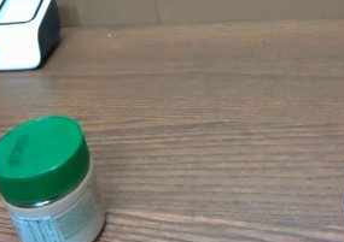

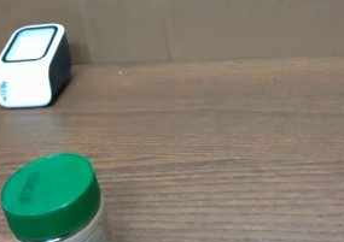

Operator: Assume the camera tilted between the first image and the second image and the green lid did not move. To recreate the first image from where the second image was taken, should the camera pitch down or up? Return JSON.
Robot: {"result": "down"}
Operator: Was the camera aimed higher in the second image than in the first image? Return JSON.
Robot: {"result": "yes"}
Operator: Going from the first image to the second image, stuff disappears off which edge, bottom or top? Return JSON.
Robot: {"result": "bottom"}
